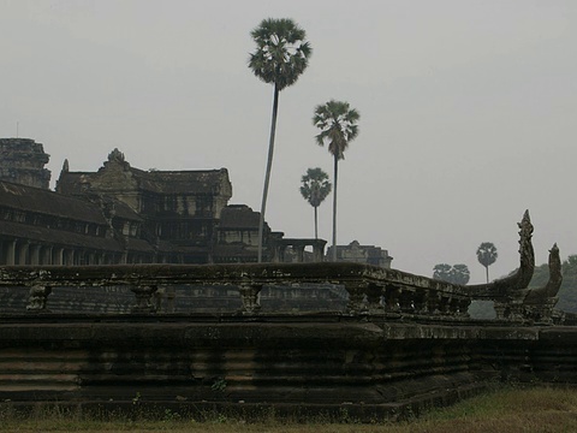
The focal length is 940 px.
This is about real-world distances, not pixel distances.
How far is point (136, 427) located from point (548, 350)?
8.99 m

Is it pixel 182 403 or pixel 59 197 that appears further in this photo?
pixel 59 197

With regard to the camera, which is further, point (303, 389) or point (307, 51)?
point (307, 51)

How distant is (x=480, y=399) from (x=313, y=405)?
4.21 meters

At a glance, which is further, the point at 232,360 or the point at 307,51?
the point at 307,51

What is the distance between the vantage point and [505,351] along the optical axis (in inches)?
660

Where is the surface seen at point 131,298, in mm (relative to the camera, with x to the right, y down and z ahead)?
(-8763, 4604, 52852)

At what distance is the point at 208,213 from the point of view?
243 feet

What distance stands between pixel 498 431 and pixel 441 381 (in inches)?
143

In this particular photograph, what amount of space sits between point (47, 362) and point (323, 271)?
11.4ft

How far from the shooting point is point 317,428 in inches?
379

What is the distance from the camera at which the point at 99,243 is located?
208 feet

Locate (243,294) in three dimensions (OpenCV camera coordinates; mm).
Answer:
(-523, 901, 10938)

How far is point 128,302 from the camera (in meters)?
53.0

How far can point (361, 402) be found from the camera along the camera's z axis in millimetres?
10198

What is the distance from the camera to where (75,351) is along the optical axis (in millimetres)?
11176

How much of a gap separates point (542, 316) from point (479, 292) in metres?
1.59

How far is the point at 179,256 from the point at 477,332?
57.5 m

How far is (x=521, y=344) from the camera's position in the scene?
16.6 meters

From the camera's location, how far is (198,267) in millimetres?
11135

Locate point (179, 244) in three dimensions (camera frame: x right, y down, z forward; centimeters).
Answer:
(-844, 219, 7326)
